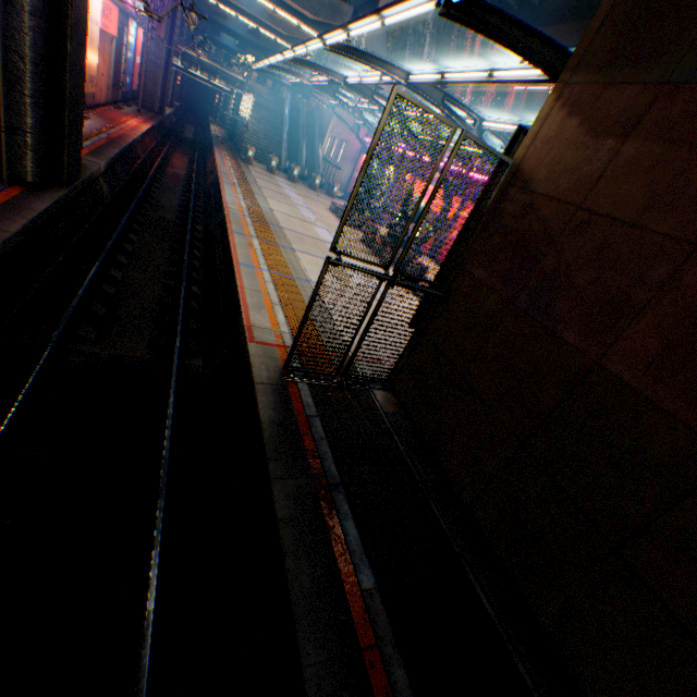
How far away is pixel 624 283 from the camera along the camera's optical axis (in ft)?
13.6

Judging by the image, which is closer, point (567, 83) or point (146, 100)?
point (567, 83)

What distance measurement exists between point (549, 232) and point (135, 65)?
120 ft

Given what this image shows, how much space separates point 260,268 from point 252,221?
5.28 meters

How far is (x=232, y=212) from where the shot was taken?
49.2ft

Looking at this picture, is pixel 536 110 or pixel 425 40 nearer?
pixel 425 40

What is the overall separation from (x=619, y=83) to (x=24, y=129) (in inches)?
481

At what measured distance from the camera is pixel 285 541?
13.3 ft

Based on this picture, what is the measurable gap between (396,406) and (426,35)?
36.8 meters

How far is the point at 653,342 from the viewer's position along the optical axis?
382 centimetres

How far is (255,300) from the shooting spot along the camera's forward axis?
29.3 ft

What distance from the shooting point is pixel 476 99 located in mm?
54344

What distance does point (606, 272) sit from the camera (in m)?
4.35

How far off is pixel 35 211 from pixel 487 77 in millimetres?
11497

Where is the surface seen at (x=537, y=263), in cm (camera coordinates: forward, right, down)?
(519, 281, -127)

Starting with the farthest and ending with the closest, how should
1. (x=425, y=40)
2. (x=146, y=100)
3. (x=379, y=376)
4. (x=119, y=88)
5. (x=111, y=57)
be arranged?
(x=146, y=100) → (x=425, y=40) → (x=119, y=88) → (x=111, y=57) → (x=379, y=376)

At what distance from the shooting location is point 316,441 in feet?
18.3

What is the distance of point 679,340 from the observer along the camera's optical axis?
364 cm

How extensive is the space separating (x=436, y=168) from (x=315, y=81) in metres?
21.8

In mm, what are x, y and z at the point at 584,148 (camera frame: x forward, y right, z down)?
(4840, 3274, -2775)

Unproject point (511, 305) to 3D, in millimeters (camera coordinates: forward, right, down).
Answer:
(5465, 2553, -675)

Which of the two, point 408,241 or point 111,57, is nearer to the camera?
point 408,241

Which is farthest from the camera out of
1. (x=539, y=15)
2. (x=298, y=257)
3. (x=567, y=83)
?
(x=539, y=15)
